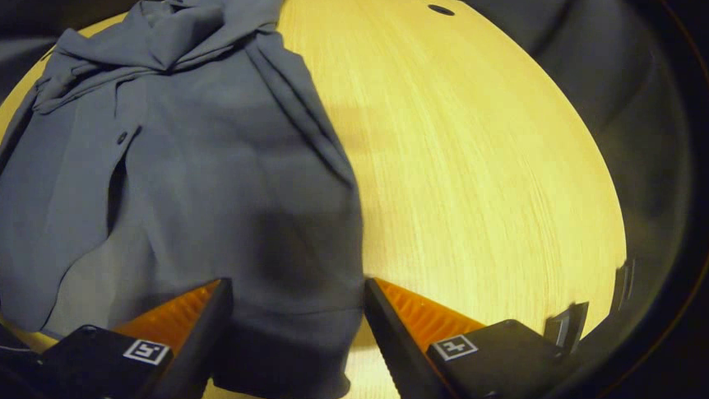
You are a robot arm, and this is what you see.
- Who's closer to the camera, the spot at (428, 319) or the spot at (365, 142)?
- The spot at (428, 319)
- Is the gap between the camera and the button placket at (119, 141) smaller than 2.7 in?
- No
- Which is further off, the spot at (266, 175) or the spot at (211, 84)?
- The spot at (211, 84)
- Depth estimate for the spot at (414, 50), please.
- 11.1 in
